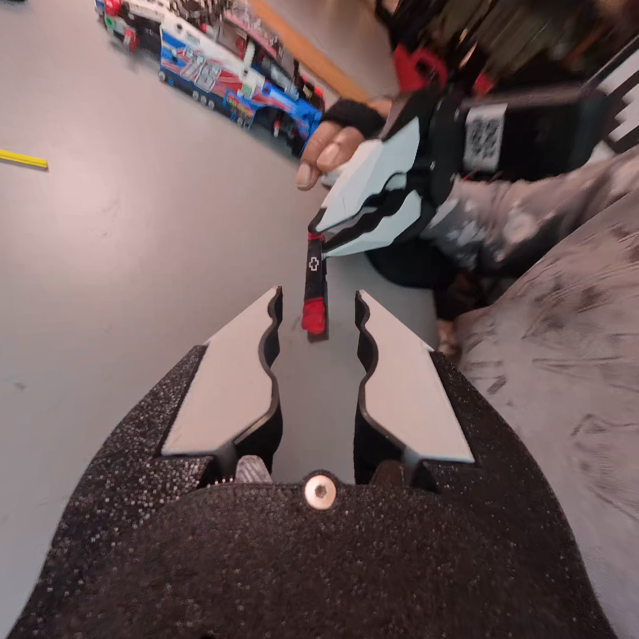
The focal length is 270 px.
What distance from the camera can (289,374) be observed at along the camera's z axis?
7.87 inches

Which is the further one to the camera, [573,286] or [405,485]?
[573,286]

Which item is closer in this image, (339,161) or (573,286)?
(339,161)

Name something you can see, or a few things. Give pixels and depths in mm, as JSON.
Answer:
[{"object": "yellow pin", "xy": [24, 159], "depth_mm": 166}, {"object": "grey tabletop", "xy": [121, 242], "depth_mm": 178}, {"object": "brick race car", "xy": [221, 76], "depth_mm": 282}]

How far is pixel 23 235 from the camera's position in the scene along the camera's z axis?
151mm

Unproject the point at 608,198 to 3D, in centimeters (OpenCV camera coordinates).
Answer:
(27.3, -11.5, 25.3)

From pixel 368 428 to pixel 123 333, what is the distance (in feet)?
0.502

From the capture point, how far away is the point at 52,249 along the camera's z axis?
0.510ft

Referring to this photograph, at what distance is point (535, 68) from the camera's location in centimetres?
94.3

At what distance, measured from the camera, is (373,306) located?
4.63 inches

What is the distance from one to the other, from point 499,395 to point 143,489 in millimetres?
254

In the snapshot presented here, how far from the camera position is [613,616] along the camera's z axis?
0.145m

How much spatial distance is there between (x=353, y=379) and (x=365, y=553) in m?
0.188

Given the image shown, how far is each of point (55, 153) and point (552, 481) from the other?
0.408 metres

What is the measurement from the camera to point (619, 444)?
170 mm

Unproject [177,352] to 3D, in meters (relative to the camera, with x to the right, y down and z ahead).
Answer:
(-0.087, 0.021, 0.165)

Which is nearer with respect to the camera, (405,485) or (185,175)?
(405,485)

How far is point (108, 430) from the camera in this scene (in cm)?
13.2
